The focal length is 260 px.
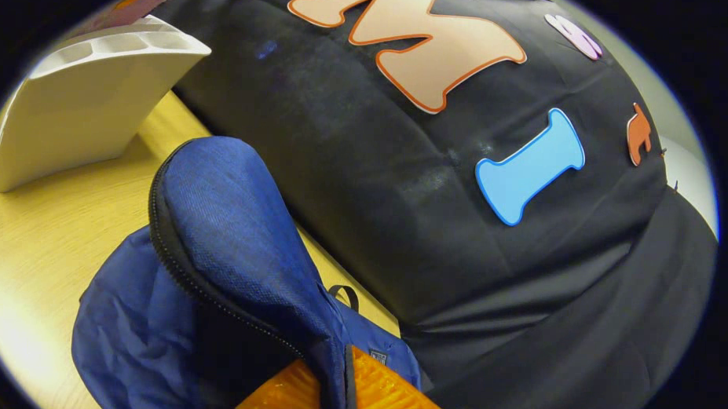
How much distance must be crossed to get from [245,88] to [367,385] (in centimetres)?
51.7

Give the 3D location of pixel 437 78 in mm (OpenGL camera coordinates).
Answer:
(126, 247, -369)

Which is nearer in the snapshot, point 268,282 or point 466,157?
point 268,282

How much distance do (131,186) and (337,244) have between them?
15.10 inches

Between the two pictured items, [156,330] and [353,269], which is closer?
[156,330]

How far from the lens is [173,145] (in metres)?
0.314

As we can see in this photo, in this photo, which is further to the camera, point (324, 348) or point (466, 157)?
point (466, 157)

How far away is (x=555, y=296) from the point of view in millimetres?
505

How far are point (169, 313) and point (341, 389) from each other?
158 millimetres

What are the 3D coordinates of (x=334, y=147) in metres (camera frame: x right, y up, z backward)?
(-0.048, 0.112, -0.427)

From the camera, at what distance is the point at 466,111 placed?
38.8 cm

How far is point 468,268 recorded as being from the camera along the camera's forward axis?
479 millimetres

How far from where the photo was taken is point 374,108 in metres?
0.400

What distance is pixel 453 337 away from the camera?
1.789ft

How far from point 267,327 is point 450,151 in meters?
0.411

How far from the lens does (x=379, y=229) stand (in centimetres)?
46.8

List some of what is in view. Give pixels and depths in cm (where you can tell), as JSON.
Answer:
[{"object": "white bookshelf", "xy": [83, 101]}, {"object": "wooden table", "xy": [45, 267]}, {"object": "schoolbag", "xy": [217, 267], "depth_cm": 8.8}]

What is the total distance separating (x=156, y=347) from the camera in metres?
0.111
